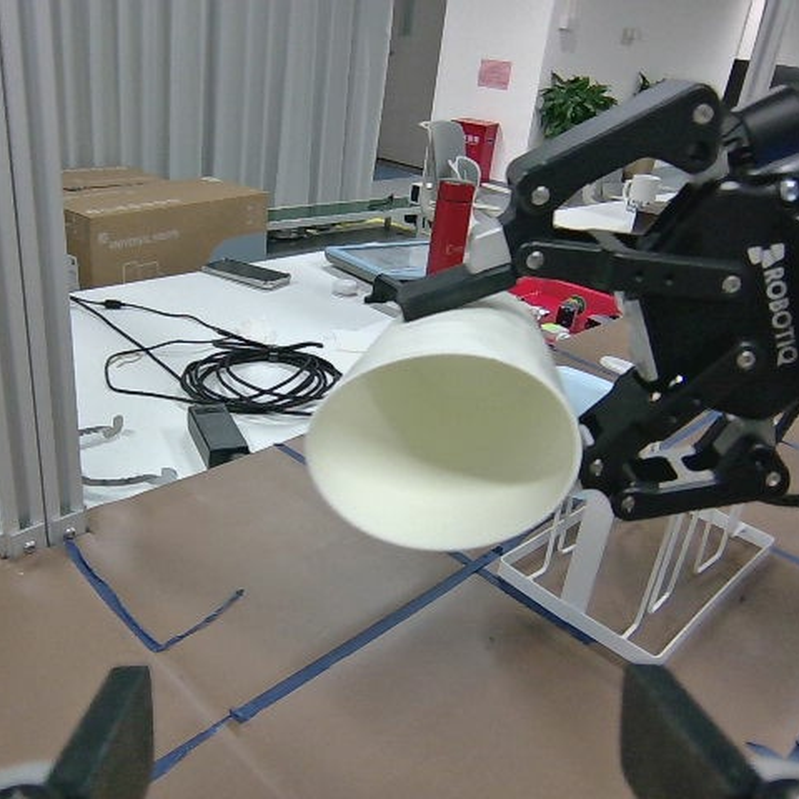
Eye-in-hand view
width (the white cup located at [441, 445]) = 10 centimetres
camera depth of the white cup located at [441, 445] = 29 centimetres
